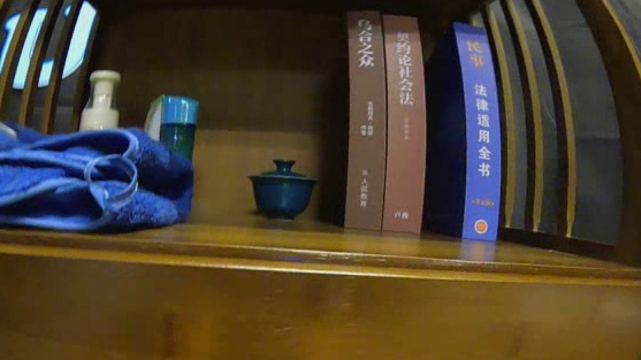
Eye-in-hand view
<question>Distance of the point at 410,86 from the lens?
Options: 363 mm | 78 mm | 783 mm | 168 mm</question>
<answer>363 mm</answer>
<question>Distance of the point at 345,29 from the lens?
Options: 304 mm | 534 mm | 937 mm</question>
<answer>534 mm</answer>
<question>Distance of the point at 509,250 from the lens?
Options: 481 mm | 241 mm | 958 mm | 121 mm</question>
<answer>241 mm</answer>
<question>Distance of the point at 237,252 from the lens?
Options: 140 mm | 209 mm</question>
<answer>140 mm</answer>
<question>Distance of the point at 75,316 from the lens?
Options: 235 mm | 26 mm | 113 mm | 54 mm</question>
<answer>113 mm</answer>
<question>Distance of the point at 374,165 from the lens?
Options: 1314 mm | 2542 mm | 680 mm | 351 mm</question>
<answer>351 mm</answer>
